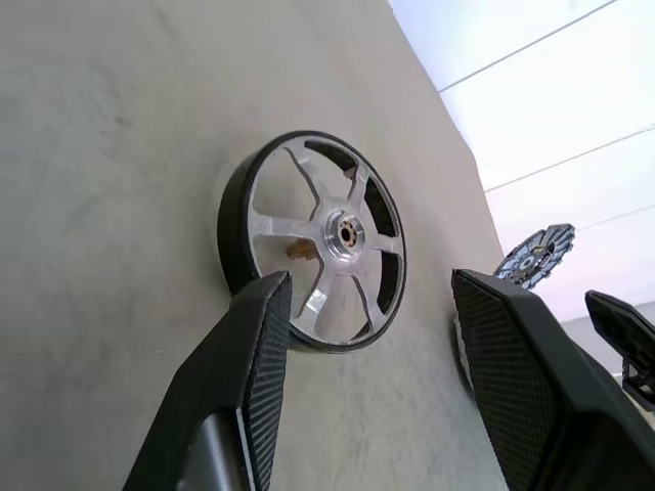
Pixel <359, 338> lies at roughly 16 centimeters from the camera.
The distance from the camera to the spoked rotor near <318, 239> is 15 centimeters.
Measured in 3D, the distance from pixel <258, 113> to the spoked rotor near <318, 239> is 8 centimeters.
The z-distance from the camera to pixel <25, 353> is 8 centimeters.
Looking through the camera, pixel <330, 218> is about 15 centimeters away.
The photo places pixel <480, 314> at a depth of 9 centimeters.
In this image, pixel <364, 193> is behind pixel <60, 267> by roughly 8 centimeters.
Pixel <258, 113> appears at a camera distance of 19 centimeters.
